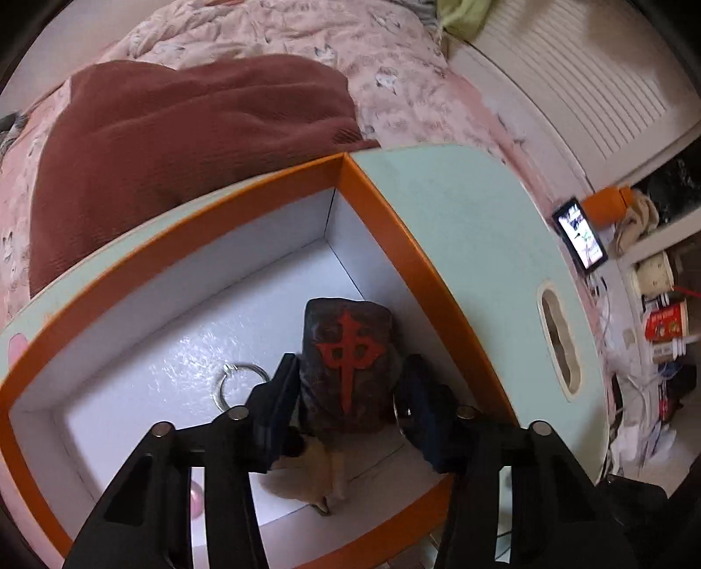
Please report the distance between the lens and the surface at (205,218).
I'd say 8.3 cm.
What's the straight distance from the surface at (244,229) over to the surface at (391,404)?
9.2 cm or so.
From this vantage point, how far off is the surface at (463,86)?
Estimated at 51.8 cm.
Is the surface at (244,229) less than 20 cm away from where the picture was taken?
yes
